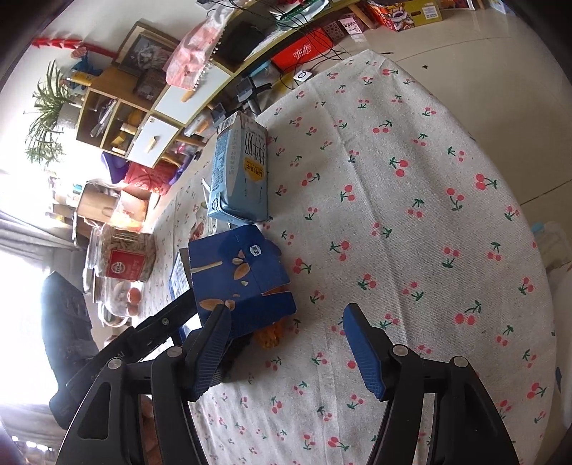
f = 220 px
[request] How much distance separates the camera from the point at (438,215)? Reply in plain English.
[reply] The camera is separated from the point at (438,215) by 115 mm.
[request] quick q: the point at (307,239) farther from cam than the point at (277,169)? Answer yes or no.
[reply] No.
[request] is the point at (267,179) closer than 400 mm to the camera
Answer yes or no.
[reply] Yes.
